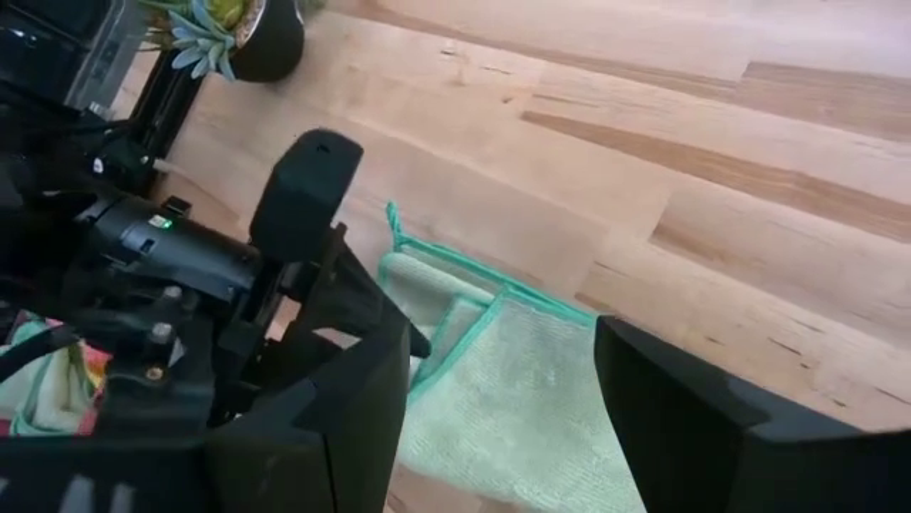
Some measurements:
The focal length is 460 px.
Input: The plant @ <191, 23> is the target. How far do I shift sideways and vertically to align (cm)? Return JSON. Count right and up as positive.
Output: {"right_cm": -23.3, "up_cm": 10.4}
Input: Along the tool's pointing axis, how far past the tip is the plant @ <191, 23> (cm)? Return JSON.
Output: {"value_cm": 31.7}
Input: State the up/down offset of the towel @ <507, 432> from the gripper's pointing line in the gripper frame. Use cm. Return JSON. Use signs: + is up.
Output: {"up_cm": -13.8}
Input: Determine the axial distance between the fingertips and the towel @ <507, 432>. Use cm. Return JSON.
Output: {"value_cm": 12.5}
